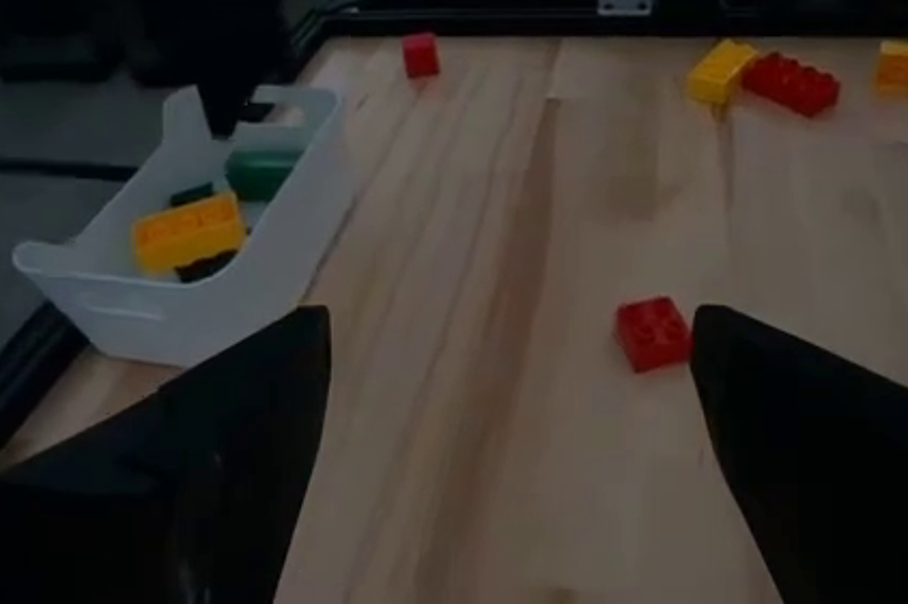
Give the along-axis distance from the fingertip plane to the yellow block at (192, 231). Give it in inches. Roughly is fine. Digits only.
12
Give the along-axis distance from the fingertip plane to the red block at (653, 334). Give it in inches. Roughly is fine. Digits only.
9
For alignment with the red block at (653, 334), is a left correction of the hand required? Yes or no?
no
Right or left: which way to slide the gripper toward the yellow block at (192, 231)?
left
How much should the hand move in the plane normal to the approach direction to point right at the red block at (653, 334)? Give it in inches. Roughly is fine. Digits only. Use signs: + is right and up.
[4, -5]
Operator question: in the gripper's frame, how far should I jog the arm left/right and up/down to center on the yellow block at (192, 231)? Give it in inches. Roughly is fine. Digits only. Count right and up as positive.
[-7, -4]
